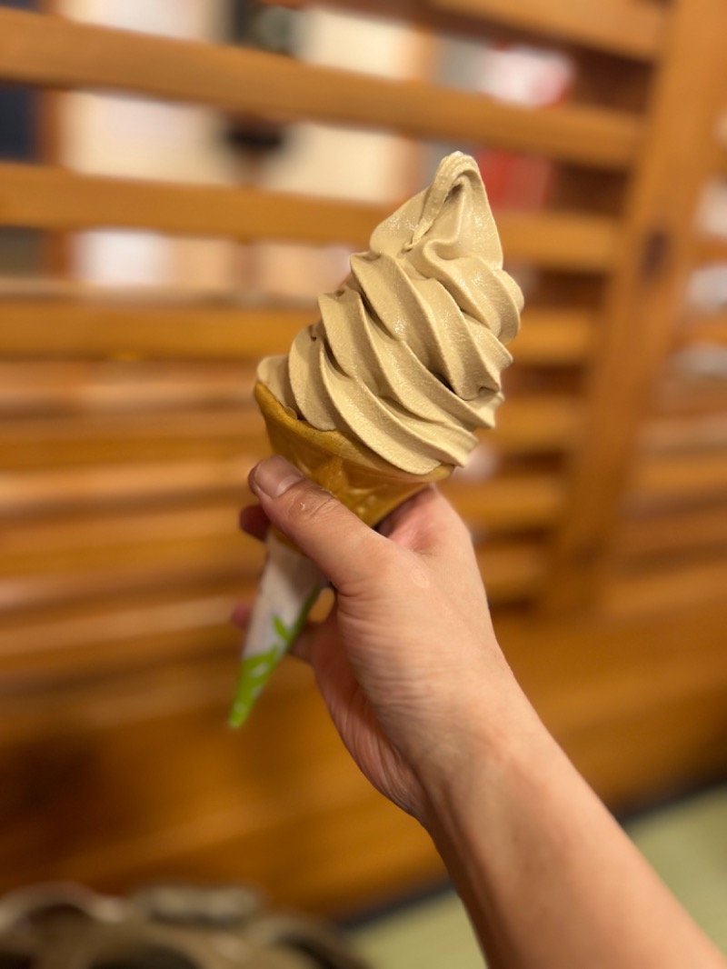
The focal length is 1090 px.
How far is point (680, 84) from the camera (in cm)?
52.6
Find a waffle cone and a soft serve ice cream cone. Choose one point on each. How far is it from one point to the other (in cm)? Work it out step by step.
Waffle cone: pixel (340, 464), depth ≈ 36.2 cm
Soft serve ice cream cone: pixel (385, 384), depth ≈ 34.7 cm
Offset in the image plane ≈ 2.9 cm
Depth offset = 36.2 − 34.7 = 1.5 cm
Total distance = √(offset in the image plane² + depth offset²) = √(2.9² + 1.5²) = 3.3 cm
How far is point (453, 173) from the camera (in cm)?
34.3
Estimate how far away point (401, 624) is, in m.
0.35
